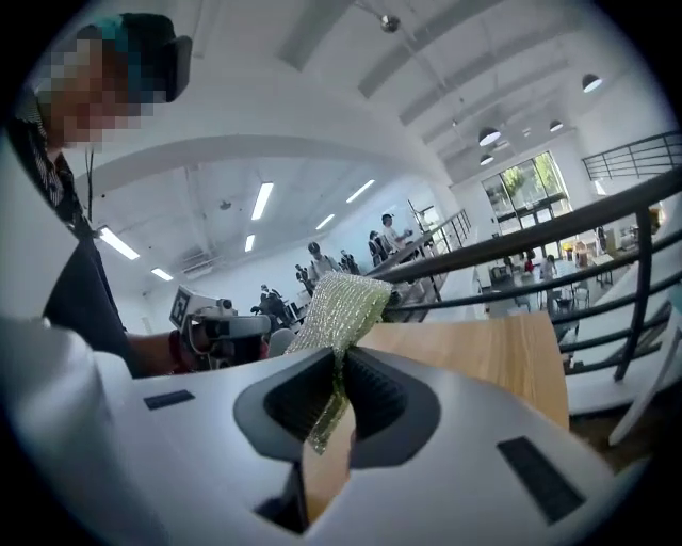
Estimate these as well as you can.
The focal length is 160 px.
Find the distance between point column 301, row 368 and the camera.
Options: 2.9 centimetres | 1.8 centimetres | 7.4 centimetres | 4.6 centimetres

7.4 centimetres

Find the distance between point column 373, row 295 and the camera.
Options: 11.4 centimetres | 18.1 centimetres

11.4 centimetres

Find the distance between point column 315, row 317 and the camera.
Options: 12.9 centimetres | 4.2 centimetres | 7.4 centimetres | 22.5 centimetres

12.9 centimetres

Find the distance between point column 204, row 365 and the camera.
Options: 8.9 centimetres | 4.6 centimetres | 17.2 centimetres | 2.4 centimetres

17.2 centimetres

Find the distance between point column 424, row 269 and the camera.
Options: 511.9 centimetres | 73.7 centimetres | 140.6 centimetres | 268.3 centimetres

73.7 centimetres

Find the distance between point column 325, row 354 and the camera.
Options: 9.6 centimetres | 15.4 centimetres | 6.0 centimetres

9.6 centimetres

